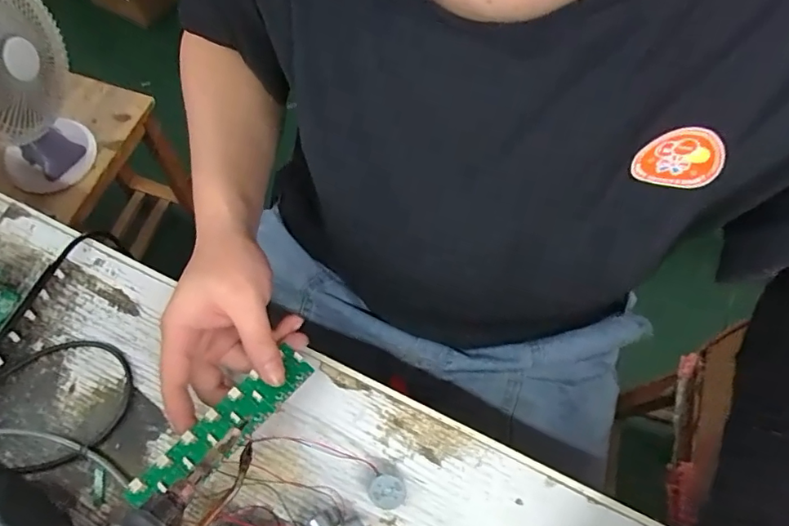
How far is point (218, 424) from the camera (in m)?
0.322
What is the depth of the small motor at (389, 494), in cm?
33.6
